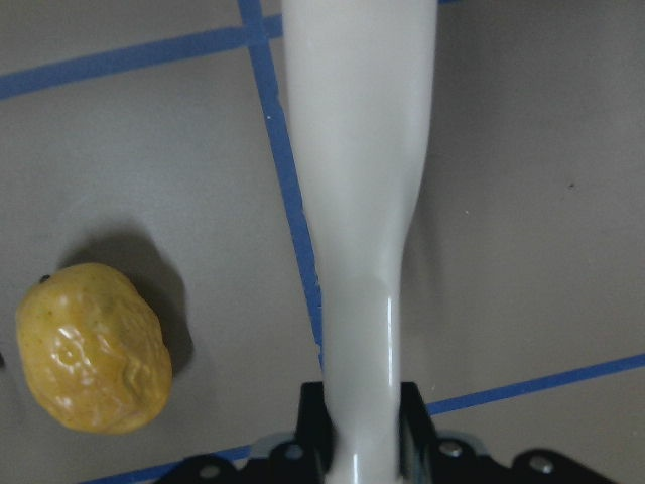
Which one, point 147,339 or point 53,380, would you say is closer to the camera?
point 53,380

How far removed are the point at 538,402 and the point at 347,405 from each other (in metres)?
0.234

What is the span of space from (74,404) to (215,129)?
0.144 metres

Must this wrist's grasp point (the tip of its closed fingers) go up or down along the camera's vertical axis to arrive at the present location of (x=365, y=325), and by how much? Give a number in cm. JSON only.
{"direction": "up", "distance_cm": 3.7}

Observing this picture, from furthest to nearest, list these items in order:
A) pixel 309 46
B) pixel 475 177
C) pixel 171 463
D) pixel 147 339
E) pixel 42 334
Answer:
pixel 171 463
pixel 475 177
pixel 147 339
pixel 42 334
pixel 309 46

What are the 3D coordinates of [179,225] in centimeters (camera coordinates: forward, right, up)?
(24.4, -7.8, 0.7)

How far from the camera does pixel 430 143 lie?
0.798 ft

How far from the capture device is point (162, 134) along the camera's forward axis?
0.227 metres

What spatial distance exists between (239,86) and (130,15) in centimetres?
5.6

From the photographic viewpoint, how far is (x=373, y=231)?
0.405 ft

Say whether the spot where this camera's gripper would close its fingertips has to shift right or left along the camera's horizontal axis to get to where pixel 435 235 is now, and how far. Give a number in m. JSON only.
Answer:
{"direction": "right", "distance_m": 0.049}

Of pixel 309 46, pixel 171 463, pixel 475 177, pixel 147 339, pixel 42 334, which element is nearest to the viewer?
pixel 309 46

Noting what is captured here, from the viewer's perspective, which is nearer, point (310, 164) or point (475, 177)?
point (310, 164)

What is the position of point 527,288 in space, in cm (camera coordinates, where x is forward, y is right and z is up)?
(27.9, 11.9, -3.0)

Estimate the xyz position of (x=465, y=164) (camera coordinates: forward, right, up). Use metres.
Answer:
(0.249, 0.073, 0.040)

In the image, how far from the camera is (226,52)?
218 millimetres

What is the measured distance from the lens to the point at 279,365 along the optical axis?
279 mm

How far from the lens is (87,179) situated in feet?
0.756

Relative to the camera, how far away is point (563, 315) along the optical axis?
0.288 m

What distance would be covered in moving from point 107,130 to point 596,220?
10.56 inches

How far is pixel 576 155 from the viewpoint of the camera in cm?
25.4

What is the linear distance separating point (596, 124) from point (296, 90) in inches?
7.86

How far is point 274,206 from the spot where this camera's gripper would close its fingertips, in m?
0.122

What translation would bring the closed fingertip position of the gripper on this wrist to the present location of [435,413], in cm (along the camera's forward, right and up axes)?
(14.4, 5.9, -5.4)

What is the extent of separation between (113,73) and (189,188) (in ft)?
0.206

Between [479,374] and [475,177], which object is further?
[479,374]

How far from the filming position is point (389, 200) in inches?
4.84
